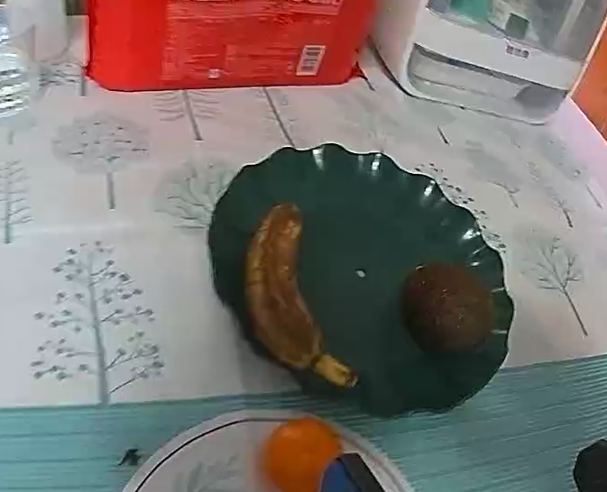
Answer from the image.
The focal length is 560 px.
Input: Need the farther of pixel (534, 241) and pixel (125, 261) from the camera.
Output: pixel (534, 241)
Input: Between pixel (161, 130) and pixel (138, 423), what's closest to the camera?
Output: pixel (138, 423)
Input: From where this photo was taken, how far away is pixel (22, 223)? (in inches) No need to be exact. Leave out the unit.
Output: 15
Input: Tell me which of pixel (262, 205) and pixel (265, 321) is more distant from the lens.
Output: pixel (262, 205)
Input: Distance, pixel (125, 261) to pixel (138, 423)? (in inches) No need to be exact. Leave out the unit.
Output: 5
